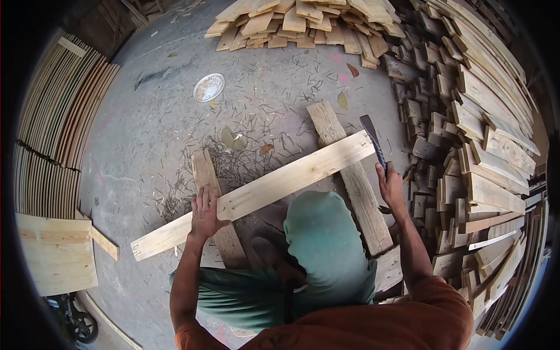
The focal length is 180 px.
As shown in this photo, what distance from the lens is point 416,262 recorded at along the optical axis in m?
0.317

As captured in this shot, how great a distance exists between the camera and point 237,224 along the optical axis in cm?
69.0

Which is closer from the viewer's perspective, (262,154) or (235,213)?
(235,213)

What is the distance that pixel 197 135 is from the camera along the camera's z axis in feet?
2.575

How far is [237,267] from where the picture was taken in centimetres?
55.8

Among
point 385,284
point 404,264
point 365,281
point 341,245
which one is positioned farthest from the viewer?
point 385,284

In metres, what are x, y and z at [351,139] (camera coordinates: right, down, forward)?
(0.233, -0.131, 0.615)

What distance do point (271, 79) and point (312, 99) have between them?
24.9 cm

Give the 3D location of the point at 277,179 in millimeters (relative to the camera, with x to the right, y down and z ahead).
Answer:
(-34, 12, 589)

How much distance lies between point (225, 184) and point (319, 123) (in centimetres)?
44.6

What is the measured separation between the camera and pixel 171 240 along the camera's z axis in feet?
1.906

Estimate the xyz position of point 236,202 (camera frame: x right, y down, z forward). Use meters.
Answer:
(-0.176, 0.091, 0.589)

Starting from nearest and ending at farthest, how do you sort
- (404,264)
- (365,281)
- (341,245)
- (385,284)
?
(341,245) < (365,281) < (404,264) < (385,284)

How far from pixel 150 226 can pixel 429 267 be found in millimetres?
1165

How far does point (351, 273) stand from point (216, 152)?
0.717m

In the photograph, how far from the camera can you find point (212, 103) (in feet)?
2.703

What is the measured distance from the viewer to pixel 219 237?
0.589m

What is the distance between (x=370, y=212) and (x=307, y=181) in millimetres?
257

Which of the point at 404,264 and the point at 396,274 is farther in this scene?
the point at 396,274

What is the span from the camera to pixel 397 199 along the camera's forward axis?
0.394m

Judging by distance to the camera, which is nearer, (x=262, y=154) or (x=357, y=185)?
(x=357, y=185)

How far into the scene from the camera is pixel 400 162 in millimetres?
711

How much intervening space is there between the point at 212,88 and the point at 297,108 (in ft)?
1.574
